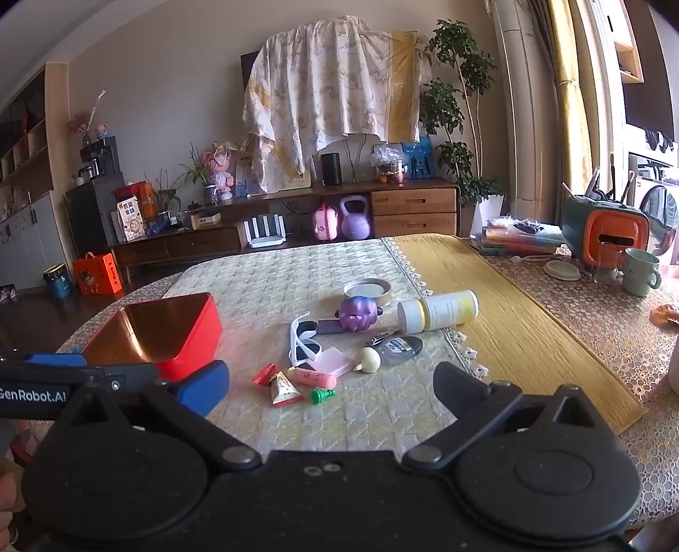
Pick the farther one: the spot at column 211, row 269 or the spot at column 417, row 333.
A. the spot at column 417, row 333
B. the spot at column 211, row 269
B
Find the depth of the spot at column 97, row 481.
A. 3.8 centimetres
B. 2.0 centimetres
A
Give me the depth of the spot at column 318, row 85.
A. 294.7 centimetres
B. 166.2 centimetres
B
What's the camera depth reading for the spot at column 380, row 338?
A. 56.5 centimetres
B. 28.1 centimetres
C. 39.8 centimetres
C
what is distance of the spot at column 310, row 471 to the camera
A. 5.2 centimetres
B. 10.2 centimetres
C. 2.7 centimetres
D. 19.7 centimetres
A
